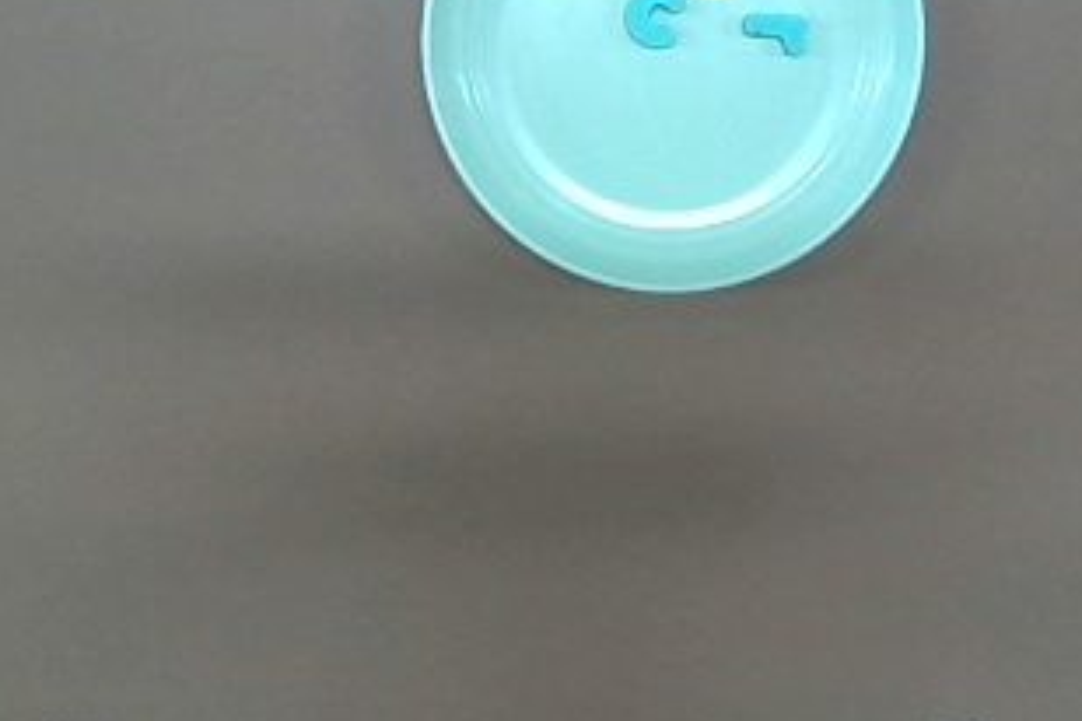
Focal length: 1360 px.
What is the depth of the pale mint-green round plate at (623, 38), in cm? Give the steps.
Real size ≈ 19.6 cm
Endpoints: (425, 38), (922, 38)
Size in pixels = 922 - 425 = 497 px
Depth = focal length · real size / size in pixels = 1360 · 19.6 / 497 = 53.6 cm
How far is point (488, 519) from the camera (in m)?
0.60
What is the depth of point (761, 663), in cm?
61.1
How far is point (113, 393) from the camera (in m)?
0.58
